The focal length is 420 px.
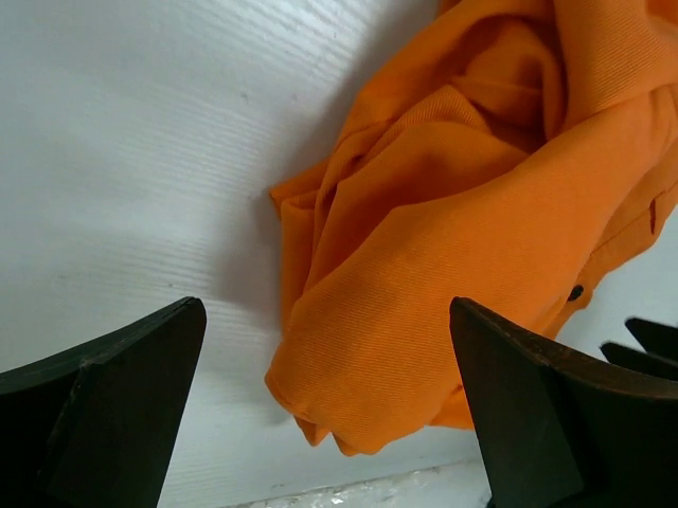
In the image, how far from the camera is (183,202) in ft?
0.61

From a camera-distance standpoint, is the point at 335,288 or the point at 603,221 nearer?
the point at 335,288

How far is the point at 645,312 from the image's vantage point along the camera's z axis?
544 mm

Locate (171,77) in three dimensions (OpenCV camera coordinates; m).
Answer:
(-0.068, -0.073, 0.164)

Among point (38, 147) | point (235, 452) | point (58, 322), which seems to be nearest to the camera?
point (38, 147)

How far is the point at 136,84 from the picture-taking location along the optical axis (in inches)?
6.25

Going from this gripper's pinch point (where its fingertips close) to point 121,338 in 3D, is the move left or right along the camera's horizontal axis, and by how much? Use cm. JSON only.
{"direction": "left", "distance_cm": 4.9}

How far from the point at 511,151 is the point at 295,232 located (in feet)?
0.34

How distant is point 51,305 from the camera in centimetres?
17.5

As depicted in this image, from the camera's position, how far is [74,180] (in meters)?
0.16

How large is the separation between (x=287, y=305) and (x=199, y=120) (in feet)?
0.34

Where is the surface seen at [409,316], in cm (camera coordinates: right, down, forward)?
(2.8, 2.4, 17.5)

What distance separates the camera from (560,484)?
0.253 feet

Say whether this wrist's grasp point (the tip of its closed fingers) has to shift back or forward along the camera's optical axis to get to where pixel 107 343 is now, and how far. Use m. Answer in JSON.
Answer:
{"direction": "back", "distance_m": 0.052}

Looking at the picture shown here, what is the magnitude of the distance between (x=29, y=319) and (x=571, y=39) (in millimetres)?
255

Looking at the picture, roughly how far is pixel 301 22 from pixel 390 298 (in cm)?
12.7

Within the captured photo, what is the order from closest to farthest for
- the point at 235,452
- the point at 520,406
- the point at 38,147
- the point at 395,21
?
the point at 520,406 < the point at 38,147 < the point at 395,21 < the point at 235,452

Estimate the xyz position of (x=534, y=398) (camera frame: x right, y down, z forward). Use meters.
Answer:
(0.040, 0.029, 0.085)

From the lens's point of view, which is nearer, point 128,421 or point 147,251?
point 128,421

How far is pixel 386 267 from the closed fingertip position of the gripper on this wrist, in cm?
3.3

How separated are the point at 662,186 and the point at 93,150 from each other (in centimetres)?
44.3

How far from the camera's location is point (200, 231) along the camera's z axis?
19.5 centimetres

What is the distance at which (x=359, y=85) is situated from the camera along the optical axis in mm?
207

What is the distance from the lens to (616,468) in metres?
0.06

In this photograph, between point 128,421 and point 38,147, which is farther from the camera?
point 38,147

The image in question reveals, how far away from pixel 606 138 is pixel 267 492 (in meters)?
0.30

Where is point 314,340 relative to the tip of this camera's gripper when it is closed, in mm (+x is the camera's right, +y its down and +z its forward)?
(-6, 18, 29)
